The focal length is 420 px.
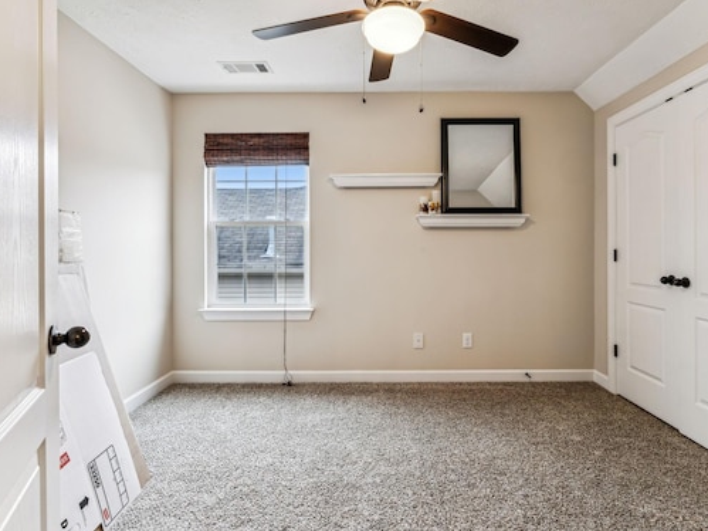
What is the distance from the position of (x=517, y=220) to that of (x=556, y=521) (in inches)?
87.4

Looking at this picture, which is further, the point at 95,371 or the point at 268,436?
the point at 268,436

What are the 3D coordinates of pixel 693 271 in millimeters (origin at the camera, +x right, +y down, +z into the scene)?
(2030, 38, 2340)

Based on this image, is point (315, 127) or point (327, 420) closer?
point (327, 420)

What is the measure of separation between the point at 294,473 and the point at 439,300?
5.99ft

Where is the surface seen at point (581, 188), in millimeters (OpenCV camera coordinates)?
(1930, -656, 3375)

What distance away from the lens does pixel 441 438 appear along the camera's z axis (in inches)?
99.3

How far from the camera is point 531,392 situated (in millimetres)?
3203

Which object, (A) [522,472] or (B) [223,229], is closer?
(A) [522,472]

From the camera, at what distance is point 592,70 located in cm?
293

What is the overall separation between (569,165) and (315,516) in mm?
3153

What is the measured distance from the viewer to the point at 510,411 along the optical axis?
2879mm

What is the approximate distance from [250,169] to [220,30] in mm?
1266

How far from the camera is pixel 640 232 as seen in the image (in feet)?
9.19

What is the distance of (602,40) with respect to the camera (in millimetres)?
2516

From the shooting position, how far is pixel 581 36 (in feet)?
8.13

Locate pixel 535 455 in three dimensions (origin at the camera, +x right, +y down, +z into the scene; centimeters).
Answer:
(101, 105, 228)

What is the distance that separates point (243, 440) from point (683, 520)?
2248mm

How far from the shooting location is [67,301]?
79.5 inches

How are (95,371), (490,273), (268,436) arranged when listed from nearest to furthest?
1. (95,371)
2. (268,436)
3. (490,273)

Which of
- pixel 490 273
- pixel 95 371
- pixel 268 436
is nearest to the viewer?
pixel 95 371

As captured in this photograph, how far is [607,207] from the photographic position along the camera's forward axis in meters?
3.16

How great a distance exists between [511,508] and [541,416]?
1.09 metres
